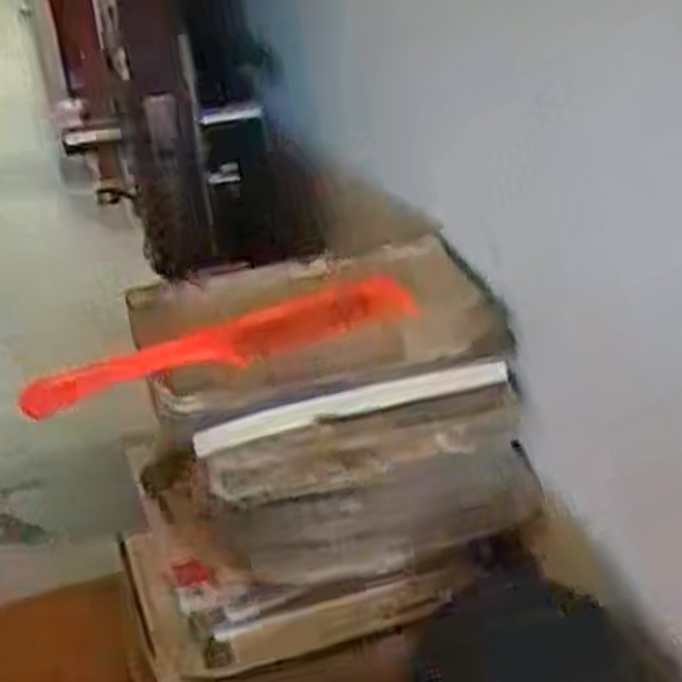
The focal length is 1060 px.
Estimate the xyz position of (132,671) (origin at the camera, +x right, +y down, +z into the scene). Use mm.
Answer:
(-122, 194, 615)

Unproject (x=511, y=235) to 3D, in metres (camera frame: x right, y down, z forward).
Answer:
(0.093, -0.057, 0.584)

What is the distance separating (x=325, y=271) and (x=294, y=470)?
0.438 feet

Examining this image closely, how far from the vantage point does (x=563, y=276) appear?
61.9 cm

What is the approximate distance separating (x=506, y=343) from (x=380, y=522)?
0.413ft

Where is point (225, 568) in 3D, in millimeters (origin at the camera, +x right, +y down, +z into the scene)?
(-67, 132, 611)

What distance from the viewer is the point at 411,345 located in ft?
1.882

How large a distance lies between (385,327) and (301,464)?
0.091 metres

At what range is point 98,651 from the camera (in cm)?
61.2

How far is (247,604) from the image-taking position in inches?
24.26

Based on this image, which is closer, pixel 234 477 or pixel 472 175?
pixel 472 175

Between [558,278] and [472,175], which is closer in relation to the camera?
[472,175]

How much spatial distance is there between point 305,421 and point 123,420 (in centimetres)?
9.9

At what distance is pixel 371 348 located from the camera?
57.4cm

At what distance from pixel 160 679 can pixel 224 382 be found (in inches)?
7.46

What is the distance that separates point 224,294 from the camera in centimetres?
64.2

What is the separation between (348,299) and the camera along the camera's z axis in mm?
613

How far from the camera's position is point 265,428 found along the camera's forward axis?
57.9 centimetres

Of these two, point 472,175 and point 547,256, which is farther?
point 547,256

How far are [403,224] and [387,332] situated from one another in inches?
4.59

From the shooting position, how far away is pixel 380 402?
592 mm
